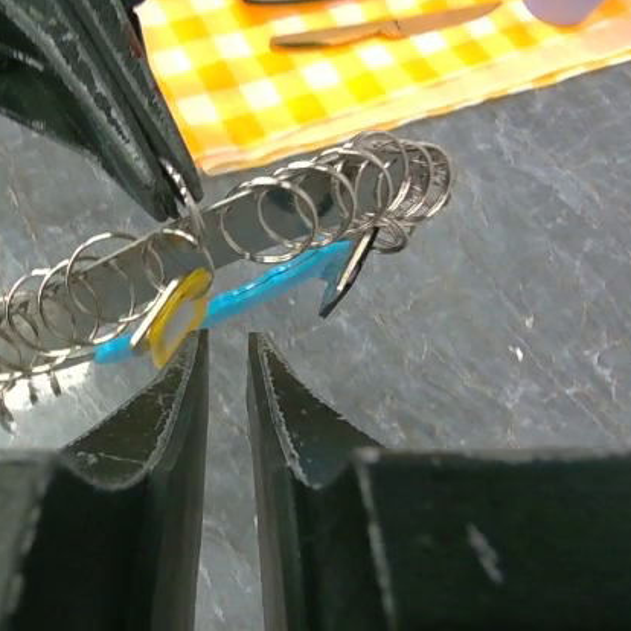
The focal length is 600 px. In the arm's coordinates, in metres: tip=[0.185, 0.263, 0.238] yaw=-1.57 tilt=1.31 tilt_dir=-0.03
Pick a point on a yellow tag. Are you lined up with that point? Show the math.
Yellow tag: pixel (180, 317)
Spot straight below the gripper: (195, 466)
Offset right in the image ≈ -0.012 m
Offset up in the image ≈ 0.004 m
Image right, in the arm's axes = (cos(yaw), sin(yaw)) = (cos(-1.57), sin(-1.57)) = (0.001, -1.000)
Image up, in the arm's axes = (-sin(yaw), cos(yaw)) = (1.000, 0.001)
Move = offset right × image right + offset up × image up = -0.012 × (0.001, -1.000) + 0.004 × (1.000, 0.001) = (0.004, 0.012) m
New position = tip + move = (0.185, 0.263) + (0.004, 0.012) = (0.189, 0.275) m
Distance to move = √(0.004² + 0.012²) = 0.013 m
Lined up (within 0.02 m)? 0.013 < 0.02, so yes
